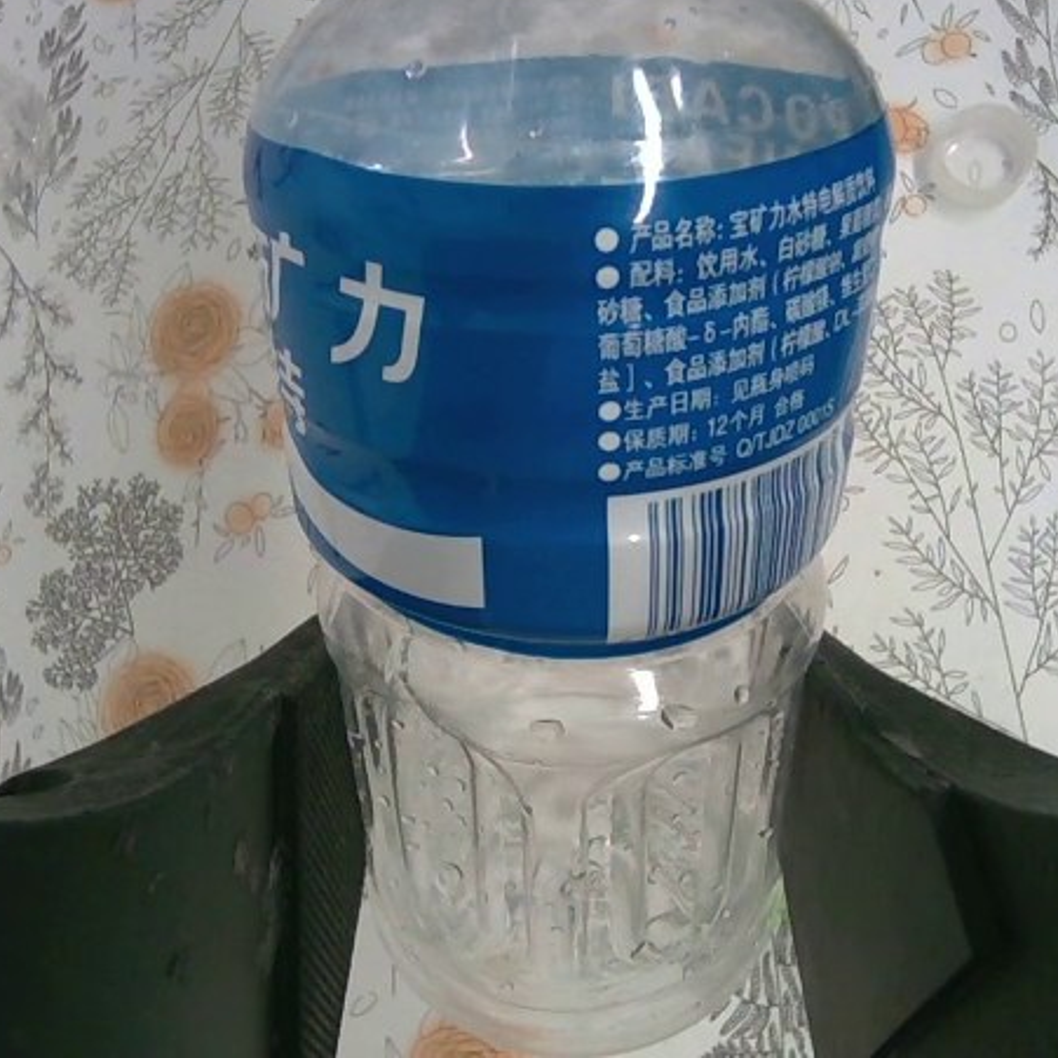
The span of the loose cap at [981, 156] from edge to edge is 4.3cm.
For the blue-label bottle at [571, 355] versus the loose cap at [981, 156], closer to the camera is the blue-label bottle.
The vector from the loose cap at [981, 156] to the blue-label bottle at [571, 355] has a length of 31.1cm.
